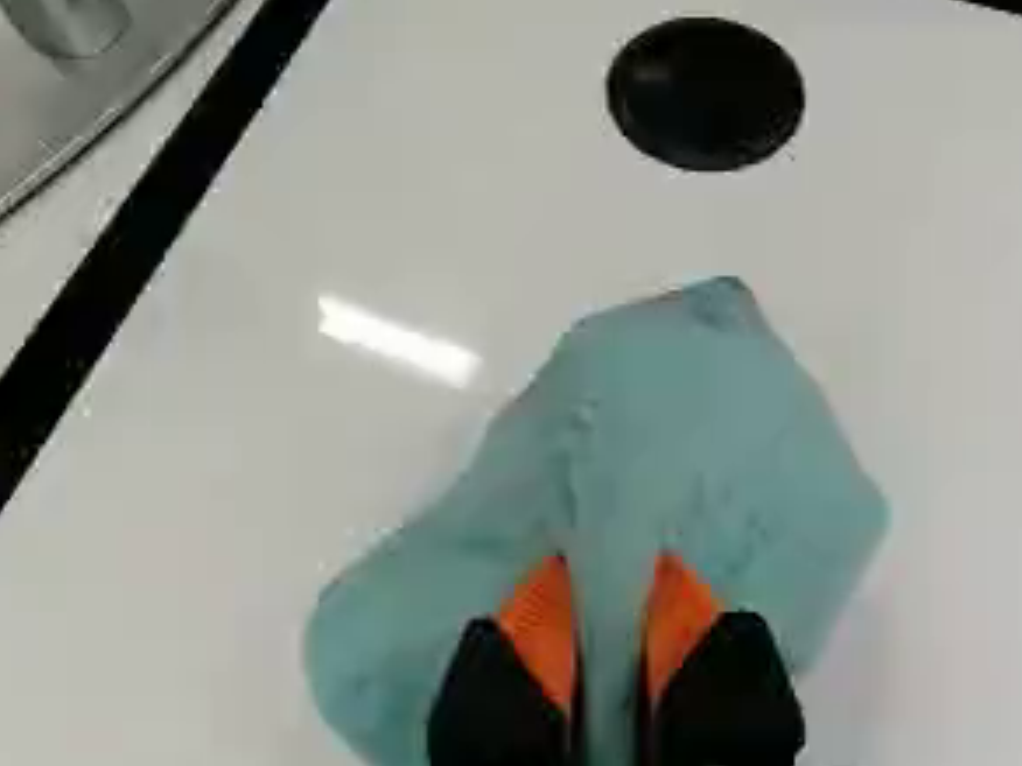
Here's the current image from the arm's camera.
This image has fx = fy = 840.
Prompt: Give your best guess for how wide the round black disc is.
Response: 0.086 m.

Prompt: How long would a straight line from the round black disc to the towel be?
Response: 0.255 m.

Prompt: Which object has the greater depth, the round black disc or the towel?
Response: The round black disc.

